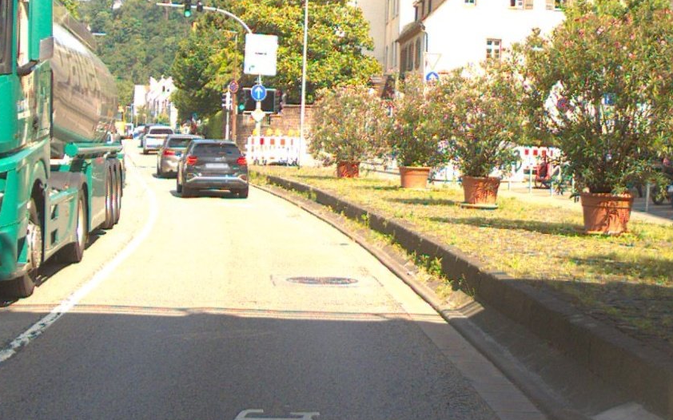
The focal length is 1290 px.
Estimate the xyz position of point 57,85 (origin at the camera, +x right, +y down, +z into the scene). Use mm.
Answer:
(-3116, -1326, 14374)

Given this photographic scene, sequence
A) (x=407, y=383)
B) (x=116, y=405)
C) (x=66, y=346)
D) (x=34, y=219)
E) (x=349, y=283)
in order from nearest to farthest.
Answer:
(x=116, y=405) → (x=407, y=383) → (x=66, y=346) → (x=34, y=219) → (x=349, y=283)

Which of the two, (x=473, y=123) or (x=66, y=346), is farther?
(x=473, y=123)

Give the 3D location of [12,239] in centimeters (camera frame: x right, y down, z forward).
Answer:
(-306, 27, 1217)

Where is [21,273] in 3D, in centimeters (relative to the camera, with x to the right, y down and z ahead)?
(-300, 58, 1230)

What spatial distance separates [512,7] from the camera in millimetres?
70491

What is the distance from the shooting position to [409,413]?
7670 mm

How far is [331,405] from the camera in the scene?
311 inches

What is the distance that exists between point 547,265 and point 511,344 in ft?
8.94

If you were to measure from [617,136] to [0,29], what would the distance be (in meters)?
8.86

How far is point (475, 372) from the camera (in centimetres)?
915

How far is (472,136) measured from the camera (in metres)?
25.6

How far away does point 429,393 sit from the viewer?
833cm

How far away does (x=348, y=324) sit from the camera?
11.5 meters

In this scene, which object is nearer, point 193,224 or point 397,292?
point 397,292

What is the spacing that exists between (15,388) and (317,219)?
18.1 m

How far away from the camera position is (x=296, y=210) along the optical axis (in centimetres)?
2974

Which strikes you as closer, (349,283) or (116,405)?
(116,405)

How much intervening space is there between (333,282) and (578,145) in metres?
4.98

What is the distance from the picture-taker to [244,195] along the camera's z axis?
34190 millimetres

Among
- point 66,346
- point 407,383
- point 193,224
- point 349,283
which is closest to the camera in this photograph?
point 407,383

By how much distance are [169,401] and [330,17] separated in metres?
65.4

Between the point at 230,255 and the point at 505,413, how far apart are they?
1076 cm
